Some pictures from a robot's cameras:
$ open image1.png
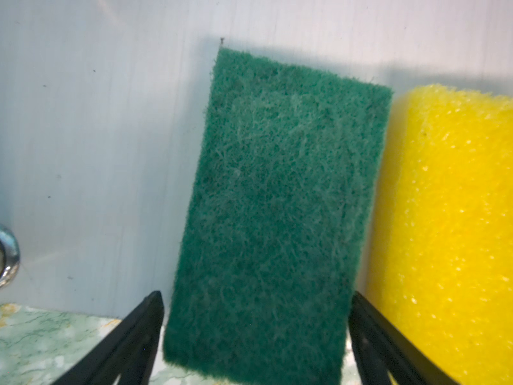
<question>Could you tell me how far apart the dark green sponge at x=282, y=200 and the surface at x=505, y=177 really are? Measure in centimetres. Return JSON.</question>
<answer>{"estimate_cm": 8.5}</answer>
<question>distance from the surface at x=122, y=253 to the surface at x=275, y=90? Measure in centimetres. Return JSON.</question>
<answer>{"estimate_cm": 9.3}</answer>
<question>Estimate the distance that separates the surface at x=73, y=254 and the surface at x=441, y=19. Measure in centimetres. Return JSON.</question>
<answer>{"estimate_cm": 19.9}</answer>
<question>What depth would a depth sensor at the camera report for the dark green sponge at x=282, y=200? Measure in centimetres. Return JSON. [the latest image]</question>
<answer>{"estimate_cm": 8.3}</answer>
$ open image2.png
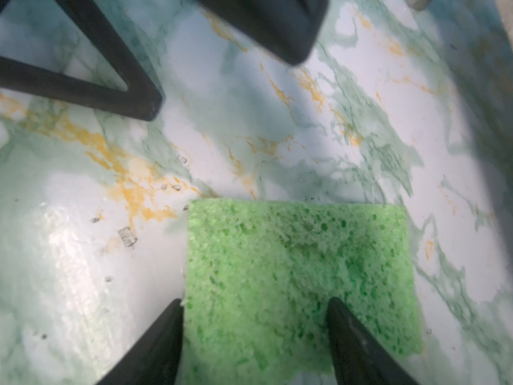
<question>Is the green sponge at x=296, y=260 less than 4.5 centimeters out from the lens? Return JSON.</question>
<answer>{"estimate": false}</answer>
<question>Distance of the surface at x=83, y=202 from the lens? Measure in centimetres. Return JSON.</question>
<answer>{"estimate_cm": 9.8}</answer>
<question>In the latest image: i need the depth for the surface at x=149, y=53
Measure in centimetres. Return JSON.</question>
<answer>{"estimate_cm": 11.8}</answer>
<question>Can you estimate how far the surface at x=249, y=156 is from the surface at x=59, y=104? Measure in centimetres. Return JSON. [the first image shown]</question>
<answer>{"estimate_cm": 9.1}</answer>
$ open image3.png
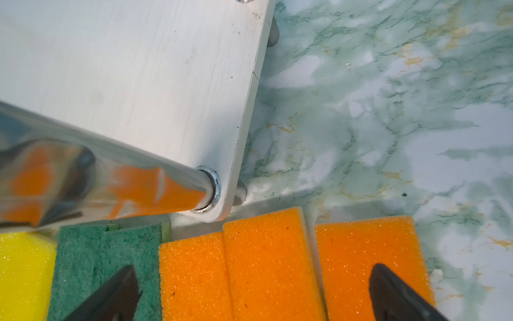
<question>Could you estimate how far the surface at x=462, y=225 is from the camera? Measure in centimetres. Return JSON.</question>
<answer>{"estimate_cm": 17.9}</answer>
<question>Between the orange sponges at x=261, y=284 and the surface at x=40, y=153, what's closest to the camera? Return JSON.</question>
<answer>{"estimate": "surface at x=40, y=153"}</answer>
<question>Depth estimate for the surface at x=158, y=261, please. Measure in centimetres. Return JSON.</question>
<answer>{"estimate_cm": 22.9}</answer>
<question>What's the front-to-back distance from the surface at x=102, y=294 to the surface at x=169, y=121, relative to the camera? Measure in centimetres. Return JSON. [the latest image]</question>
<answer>{"estimate_cm": 11.7}</answer>
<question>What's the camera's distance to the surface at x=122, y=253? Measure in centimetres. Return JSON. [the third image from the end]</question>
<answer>{"estimate_cm": 9.9}</answer>
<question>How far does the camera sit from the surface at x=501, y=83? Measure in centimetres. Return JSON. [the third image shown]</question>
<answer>{"estimate_cm": 18.2}</answer>
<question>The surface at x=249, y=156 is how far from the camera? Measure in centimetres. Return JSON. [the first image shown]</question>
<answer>{"estimate_cm": 8.1}</answer>
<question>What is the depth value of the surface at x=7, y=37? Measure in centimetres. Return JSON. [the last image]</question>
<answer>{"estimate_cm": 29.4}</answer>
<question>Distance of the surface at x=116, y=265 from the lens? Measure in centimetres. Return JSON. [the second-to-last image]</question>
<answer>{"estimate_cm": 9.7}</answer>
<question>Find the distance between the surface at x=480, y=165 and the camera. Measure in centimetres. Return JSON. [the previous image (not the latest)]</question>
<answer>{"estimate_cm": 17.4}</answer>
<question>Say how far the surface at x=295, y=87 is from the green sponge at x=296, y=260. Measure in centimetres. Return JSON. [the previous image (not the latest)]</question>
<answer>{"estimate_cm": 10.3}</answer>
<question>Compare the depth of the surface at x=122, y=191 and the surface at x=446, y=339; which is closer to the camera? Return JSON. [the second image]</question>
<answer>{"estimate": "surface at x=122, y=191"}</answer>
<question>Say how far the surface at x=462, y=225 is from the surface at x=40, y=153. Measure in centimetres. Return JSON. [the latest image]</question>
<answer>{"estimate_cm": 24.2}</answer>
